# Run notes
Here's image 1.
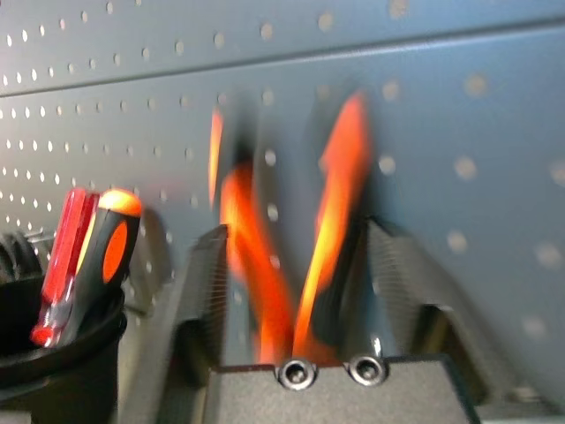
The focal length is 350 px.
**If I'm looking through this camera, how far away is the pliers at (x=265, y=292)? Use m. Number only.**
0.168

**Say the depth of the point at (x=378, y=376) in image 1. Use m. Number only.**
0.068

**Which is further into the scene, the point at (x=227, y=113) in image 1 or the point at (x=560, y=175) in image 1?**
point at (x=227, y=113) in image 1

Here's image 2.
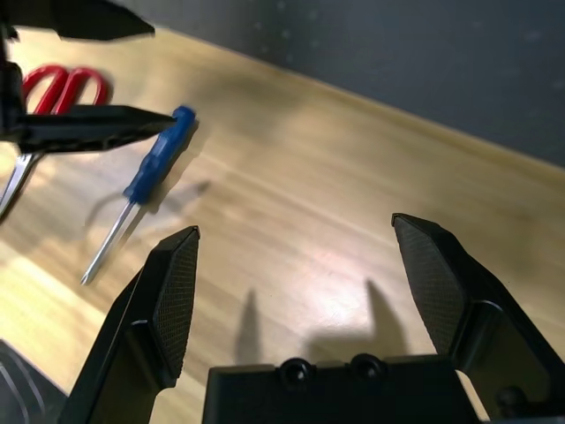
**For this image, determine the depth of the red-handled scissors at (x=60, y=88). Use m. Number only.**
0.317

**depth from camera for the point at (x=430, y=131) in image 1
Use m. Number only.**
0.112

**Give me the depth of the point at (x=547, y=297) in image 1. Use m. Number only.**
0.107

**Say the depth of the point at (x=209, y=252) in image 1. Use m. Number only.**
0.122

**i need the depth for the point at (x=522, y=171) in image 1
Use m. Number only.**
0.102

